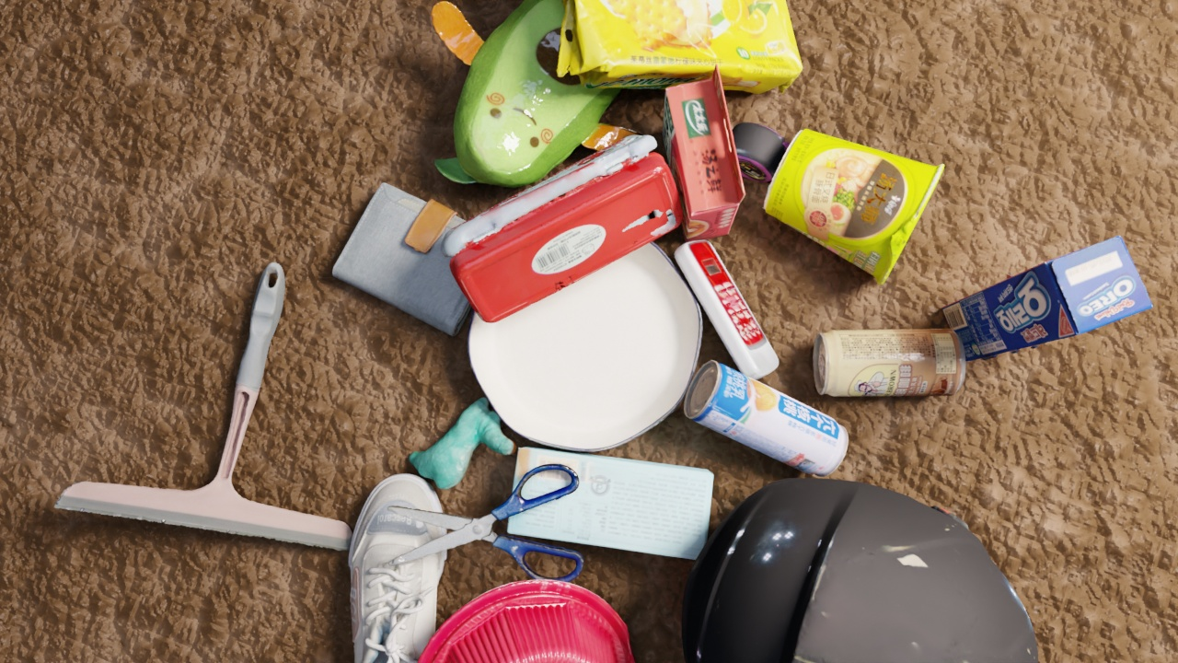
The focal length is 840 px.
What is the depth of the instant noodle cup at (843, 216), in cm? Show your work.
Edge pixels: (782, 156), (915, 226)
Actual size ≈ 13.1 cm
Size in pixels = √((915 - 782)² + (226 - 156)²) = 150 px
Distance = focal length · actual size / size in pixels = 840 · 13.1 / 150 = 73.4 cm
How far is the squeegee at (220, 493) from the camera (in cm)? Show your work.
Edge pixels: (278, 264), (57, 508)
Actual size ≈ 30.3 cm
Size in pixels = √((278 - 57)² + (508 - 264)²) = 329 px
Distance = focal length · actual size / size in pixels = 840 · 30.3 / 329 = 77.4 cm
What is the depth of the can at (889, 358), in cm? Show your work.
Edge pixels: (812, 364), (966, 362)
Actual size ≈ 13.3 cm
Size in pixels = √((966 - 812)² + (364 - 362)²) = 154 px
Distance = focal length · actual size / size in pixels = 840 · 13.3 / 154 = 72.5 cm
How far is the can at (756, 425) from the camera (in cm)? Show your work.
Edge pixels: (689, 384), (844, 458)
Actual size ≈ 14.5 cm
Size in pixels = √((844 - 689)² + (458 - 384)²) = 172 px
Distance = focal length · actual size / size in pixels = 840 · 14.5 / 172 = 70.8 cm
